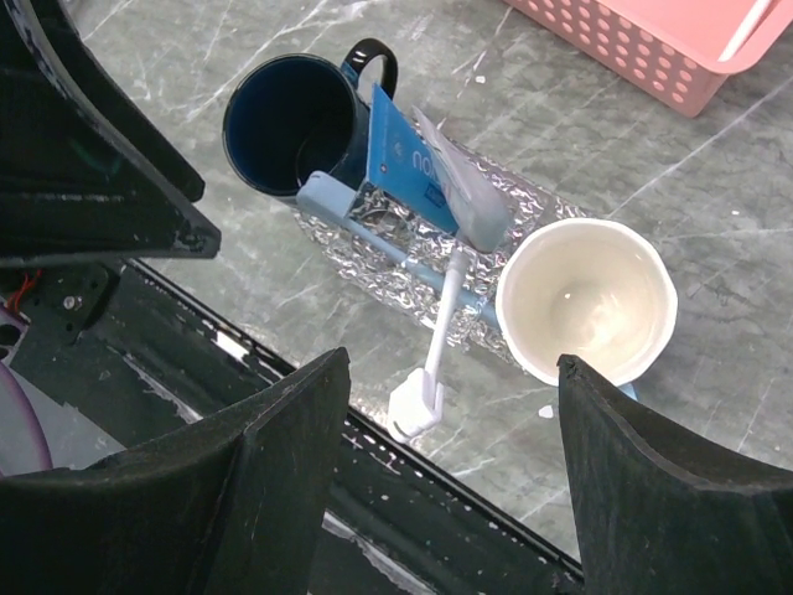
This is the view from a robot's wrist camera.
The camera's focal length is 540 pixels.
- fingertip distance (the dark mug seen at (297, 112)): 29.4 centimeters
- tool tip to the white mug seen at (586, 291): 17.5 centimeters
